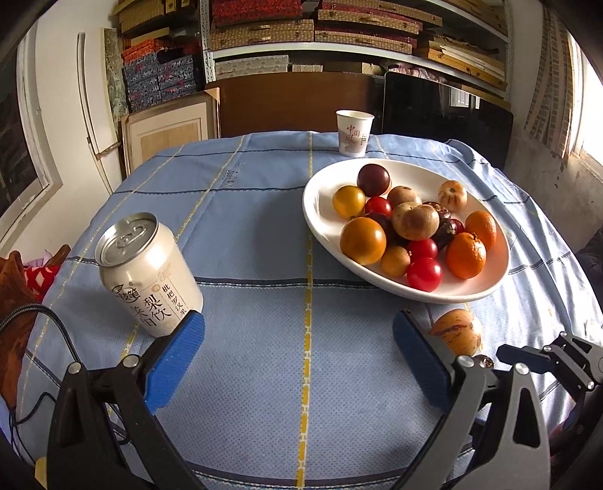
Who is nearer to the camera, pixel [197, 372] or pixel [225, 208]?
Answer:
Pixel [197, 372] is the nearer one.
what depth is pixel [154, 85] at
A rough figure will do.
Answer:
37 inches, roughly.
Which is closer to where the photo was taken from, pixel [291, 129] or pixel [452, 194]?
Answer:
The nearer one is pixel [452, 194].
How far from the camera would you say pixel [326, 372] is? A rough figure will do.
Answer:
Around 6 inches.
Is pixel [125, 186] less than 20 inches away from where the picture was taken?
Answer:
yes
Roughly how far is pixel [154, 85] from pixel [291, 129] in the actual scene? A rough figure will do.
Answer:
Approximately 36 inches.
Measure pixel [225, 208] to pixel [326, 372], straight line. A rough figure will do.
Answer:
Best guess: 9 inches.
